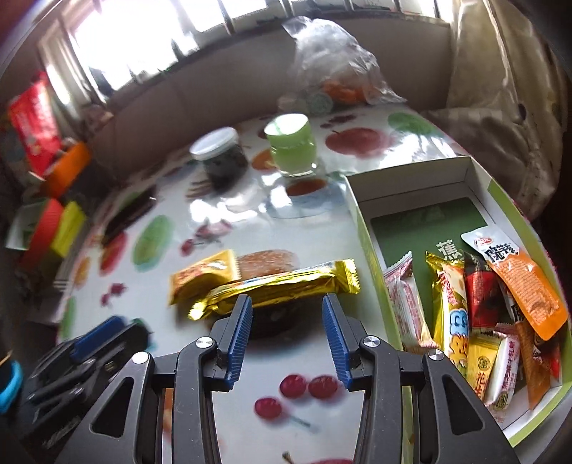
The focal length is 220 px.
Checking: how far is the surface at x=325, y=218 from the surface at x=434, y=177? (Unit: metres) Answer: I'd say 0.121 m.
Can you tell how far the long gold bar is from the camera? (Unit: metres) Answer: Depth: 0.152 m.
